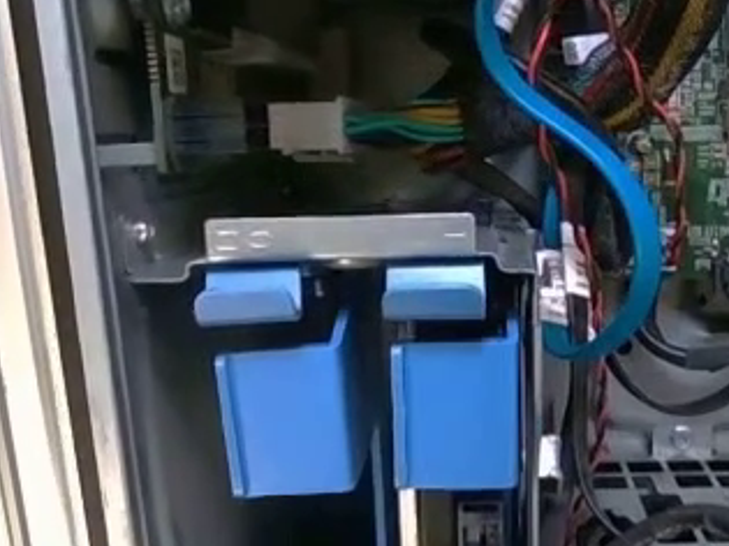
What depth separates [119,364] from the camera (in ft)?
0.496

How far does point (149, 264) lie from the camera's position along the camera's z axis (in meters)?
0.159

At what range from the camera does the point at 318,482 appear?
0.158 m

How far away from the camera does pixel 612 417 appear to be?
294mm

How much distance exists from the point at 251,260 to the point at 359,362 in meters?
0.027

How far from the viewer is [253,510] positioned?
0.739ft

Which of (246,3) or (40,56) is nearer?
(40,56)

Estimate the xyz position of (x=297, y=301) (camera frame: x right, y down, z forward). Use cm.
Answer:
(-1.1, 0.5, 15.4)

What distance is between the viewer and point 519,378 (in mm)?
153

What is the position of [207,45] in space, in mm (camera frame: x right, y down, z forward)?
(-28, -41, 177)

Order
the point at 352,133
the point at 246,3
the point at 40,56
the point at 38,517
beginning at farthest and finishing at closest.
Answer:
the point at 38,517, the point at 352,133, the point at 246,3, the point at 40,56

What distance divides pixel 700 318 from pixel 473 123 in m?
0.108

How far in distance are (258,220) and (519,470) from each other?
61mm

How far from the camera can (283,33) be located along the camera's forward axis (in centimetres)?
21.6

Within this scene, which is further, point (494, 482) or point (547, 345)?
point (547, 345)

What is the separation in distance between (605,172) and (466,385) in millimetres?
53

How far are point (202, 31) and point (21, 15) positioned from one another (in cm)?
4.1

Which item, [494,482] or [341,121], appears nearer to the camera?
[494,482]

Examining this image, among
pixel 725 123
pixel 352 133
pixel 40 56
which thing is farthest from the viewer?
pixel 725 123

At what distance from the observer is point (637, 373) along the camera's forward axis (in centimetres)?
29.3

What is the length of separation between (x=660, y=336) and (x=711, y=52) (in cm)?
8.5

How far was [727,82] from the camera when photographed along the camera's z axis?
268 millimetres

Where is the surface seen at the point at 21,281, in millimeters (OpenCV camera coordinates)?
(-118, 4, 329)
